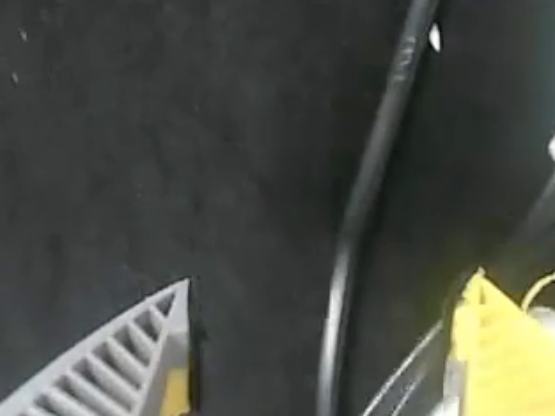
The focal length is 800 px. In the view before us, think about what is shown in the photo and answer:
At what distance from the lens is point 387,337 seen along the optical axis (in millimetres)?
152

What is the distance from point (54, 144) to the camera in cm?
17.3

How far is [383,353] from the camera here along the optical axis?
0.502 ft

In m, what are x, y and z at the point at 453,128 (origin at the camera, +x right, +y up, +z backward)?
(0.031, 0.014, -0.141)

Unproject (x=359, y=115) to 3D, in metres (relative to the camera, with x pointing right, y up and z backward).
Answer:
(0.015, 0.017, -0.149)

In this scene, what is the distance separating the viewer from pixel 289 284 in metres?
0.16

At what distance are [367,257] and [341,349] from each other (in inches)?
0.74

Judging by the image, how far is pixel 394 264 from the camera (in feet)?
0.49

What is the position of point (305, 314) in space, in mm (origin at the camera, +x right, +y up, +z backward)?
(6, -21, -161)

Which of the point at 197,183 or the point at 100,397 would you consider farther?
the point at 197,183

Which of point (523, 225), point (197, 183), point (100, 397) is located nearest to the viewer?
point (100, 397)

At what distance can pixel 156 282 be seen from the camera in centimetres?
17.0

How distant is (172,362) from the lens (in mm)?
113

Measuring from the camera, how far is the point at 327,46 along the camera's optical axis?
0.485ft

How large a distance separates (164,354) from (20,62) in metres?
0.09

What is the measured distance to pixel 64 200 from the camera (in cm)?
17.5

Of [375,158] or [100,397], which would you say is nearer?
[100,397]

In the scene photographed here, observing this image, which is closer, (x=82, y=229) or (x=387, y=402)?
(x=387, y=402)

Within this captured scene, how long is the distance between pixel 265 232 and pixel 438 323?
3.8 centimetres

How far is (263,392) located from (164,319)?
0.188 ft

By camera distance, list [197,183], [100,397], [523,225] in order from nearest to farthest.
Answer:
[100,397] < [523,225] < [197,183]
